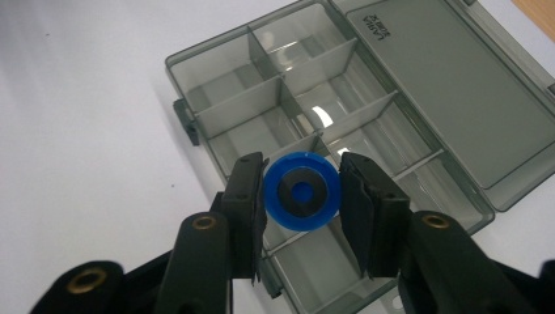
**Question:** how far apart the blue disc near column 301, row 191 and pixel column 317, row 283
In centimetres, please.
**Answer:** approximately 12.4 centimetres

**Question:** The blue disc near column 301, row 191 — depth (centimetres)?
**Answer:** approximately 9.3 centimetres

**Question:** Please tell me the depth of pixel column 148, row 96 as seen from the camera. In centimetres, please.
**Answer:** approximately 23.2 centimetres

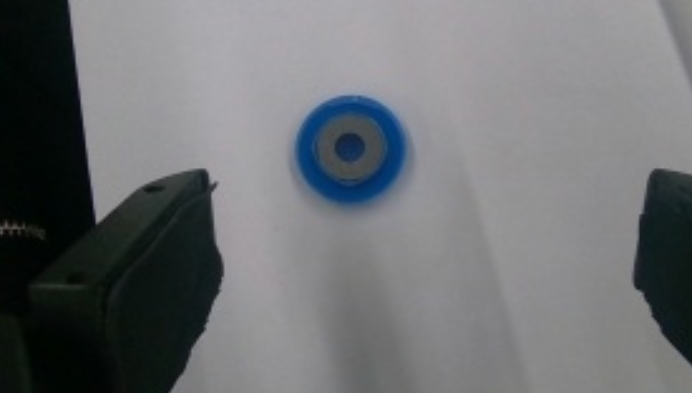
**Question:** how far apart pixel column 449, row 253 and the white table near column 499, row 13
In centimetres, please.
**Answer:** approximately 7.0 centimetres

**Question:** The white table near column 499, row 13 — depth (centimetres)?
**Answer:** approximately 15.2 centimetres

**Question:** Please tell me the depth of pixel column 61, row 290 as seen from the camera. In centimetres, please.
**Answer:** approximately 6.3 centimetres

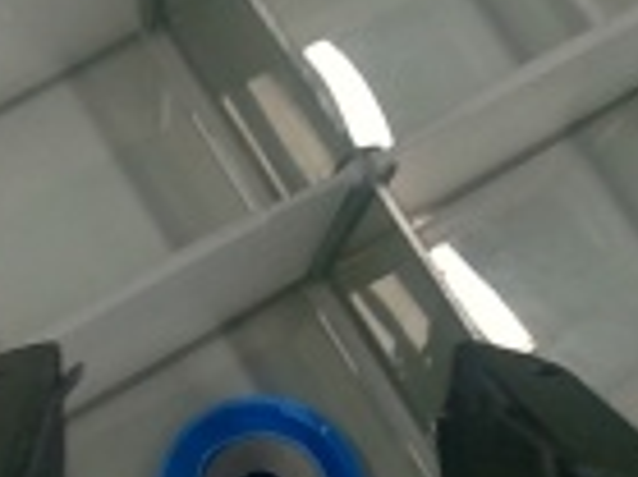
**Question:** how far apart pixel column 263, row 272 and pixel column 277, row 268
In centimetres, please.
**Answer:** approximately 0.3 centimetres

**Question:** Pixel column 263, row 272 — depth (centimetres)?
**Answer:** approximately 13.4 centimetres

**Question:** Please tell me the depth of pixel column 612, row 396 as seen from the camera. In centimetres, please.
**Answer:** approximately 15.7 centimetres

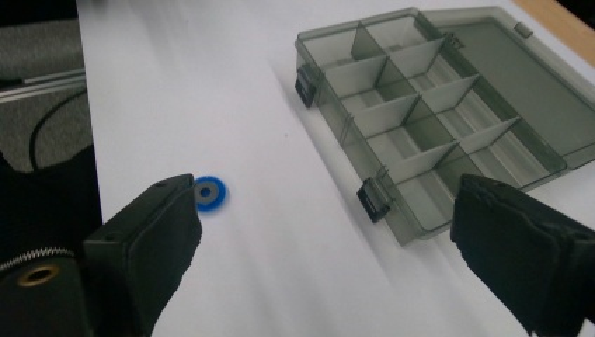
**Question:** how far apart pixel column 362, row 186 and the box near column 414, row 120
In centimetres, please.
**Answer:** approximately 8.1 centimetres

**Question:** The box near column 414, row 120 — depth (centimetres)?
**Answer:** approximately 25.7 centimetres

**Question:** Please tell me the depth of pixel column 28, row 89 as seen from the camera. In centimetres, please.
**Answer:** approximately 109.1 centimetres

